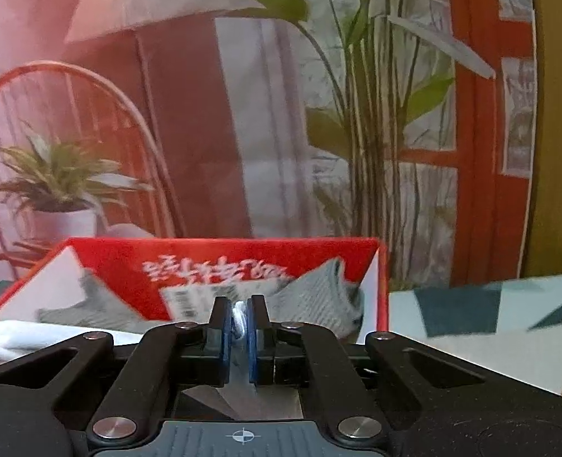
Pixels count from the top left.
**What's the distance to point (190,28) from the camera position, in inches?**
18.4

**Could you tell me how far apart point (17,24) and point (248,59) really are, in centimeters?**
37.4

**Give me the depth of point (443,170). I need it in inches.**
19.5

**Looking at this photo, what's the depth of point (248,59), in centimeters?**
47.8

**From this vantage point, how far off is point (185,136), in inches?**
21.4

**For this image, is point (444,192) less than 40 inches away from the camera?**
Yep

